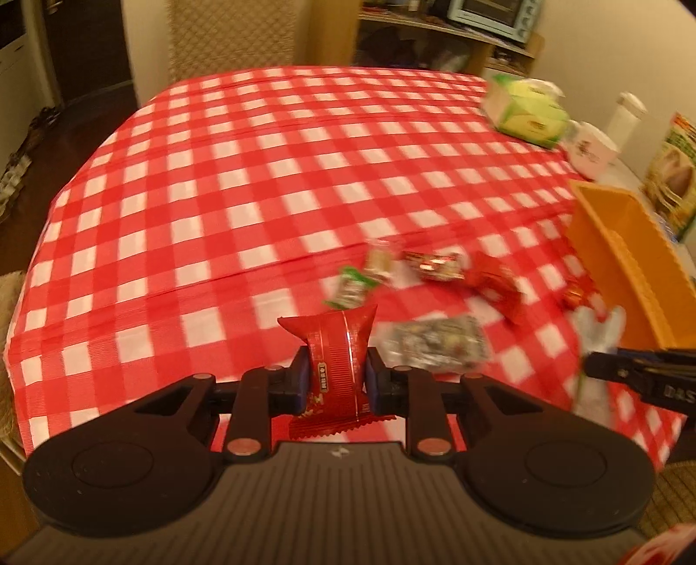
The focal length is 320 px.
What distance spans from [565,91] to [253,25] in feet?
4.097

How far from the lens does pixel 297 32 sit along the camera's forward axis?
41.18 inches

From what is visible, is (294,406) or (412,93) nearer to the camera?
(294,406)

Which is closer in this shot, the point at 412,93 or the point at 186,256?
the point at 186,256

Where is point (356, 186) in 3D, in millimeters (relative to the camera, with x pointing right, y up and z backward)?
(18, 91, -326)

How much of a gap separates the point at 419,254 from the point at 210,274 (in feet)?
0.571

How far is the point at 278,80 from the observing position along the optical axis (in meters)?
0.461

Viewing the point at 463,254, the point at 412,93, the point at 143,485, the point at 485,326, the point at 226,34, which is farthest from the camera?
the point at 226,34

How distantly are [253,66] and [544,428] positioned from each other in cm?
120.3

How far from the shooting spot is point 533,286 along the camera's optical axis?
0.928 ft

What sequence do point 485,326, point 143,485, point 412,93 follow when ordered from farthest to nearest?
point 412,93 → point 485,326 → point 143,485

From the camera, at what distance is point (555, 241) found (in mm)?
327

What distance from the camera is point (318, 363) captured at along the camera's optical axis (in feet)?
0.430

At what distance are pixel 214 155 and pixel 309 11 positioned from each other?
1.117 meters

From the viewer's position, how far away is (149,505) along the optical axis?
38 millimetres

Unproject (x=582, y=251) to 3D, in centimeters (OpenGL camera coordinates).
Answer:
(29.5, 2.8, -31.2)

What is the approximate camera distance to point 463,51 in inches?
40.79

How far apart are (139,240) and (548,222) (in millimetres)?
455

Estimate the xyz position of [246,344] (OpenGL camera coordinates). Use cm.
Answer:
(-6.5, -4.9, -21.7)

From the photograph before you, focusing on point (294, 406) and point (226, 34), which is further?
point (226, 34)

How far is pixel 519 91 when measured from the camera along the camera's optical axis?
16.43 inches

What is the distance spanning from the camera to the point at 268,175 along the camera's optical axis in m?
0.321

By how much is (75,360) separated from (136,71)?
1269 millimetres
